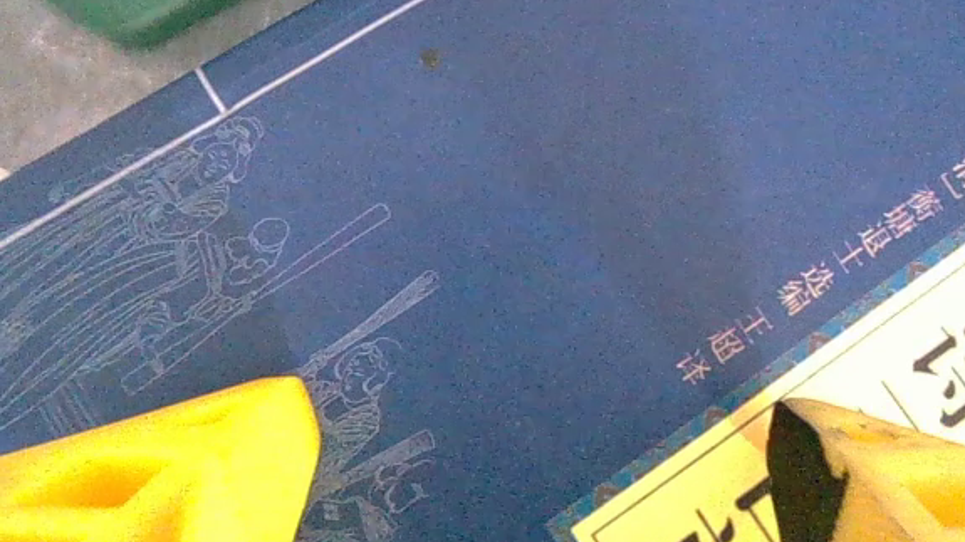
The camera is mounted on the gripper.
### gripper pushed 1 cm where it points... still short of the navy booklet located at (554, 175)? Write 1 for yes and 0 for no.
1

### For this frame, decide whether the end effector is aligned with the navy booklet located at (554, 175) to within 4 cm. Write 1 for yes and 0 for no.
1

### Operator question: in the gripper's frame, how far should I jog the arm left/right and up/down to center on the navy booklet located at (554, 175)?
0.3 cm to the right, 2.9 cm up

